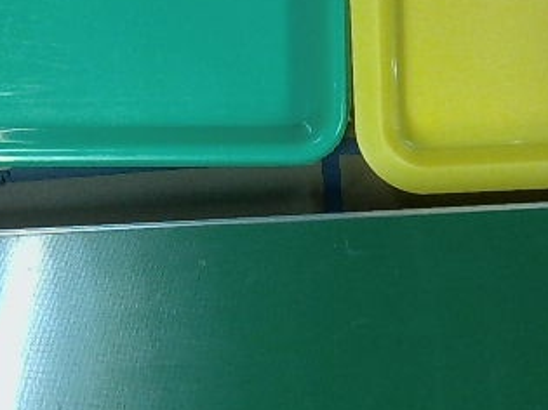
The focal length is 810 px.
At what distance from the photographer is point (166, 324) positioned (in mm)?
393

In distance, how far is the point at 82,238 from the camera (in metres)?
0.393

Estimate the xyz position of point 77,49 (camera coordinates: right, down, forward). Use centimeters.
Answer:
(-10.5, -8.3, 45.3)

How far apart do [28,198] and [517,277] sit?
0.269 meters

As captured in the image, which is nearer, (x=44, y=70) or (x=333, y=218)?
(x=333, y=218)

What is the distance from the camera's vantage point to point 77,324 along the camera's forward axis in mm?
396

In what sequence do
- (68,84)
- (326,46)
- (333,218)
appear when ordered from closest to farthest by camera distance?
(333,218) → (326,46) → (68,84)

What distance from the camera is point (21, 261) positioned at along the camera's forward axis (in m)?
0.396

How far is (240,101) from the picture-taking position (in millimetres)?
448

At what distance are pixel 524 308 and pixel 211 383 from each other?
0.511 feet

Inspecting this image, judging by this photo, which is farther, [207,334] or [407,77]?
[407,77]

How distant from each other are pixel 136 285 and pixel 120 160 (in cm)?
7.3

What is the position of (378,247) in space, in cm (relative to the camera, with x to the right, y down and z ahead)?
(5.0, 2.0, 38.2)

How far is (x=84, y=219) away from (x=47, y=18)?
0.110 meters

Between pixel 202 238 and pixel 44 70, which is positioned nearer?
pixel 202 238

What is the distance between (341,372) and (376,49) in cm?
16.4

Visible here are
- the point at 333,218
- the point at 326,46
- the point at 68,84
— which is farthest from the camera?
the point at 68,84

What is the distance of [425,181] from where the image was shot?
41.6 centimetres

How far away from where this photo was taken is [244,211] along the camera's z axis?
45.5cm

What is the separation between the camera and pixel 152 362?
395mm

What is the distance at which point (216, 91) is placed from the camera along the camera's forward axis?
1.472 feet

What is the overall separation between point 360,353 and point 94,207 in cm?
17.5

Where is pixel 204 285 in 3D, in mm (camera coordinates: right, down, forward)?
(-33, 39, 390)
